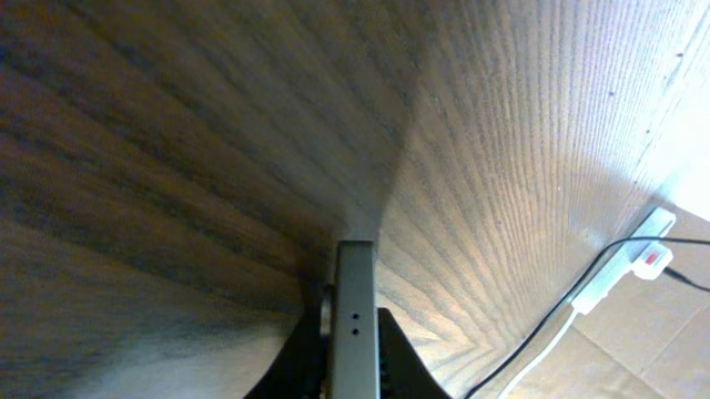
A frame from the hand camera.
[INFO] the spot at 335,359 depth value: 0.069 metres.
[INFO] measured depth of the spot at 545,254: 0.246 metres.
[INFO] measured depth of the spot at 418,251: 0.114 metres.
[INFO] closer one (the spot at 477,133, the spot at 361,150): The spot at 361,150.
[INFO] measured distance the spot at 556,294 to the spot at 288,297: 0.427 metres.
[INFO] the spot at 556,294 z-depth: 0.420 metres.
[INFO] the spot at 288,297 depth: 0.084 metres.
